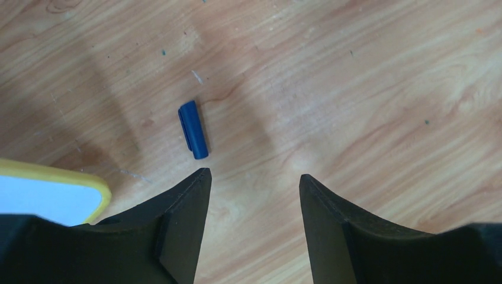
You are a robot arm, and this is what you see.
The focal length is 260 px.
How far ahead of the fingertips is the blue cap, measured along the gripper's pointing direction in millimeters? 50
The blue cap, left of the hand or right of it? left
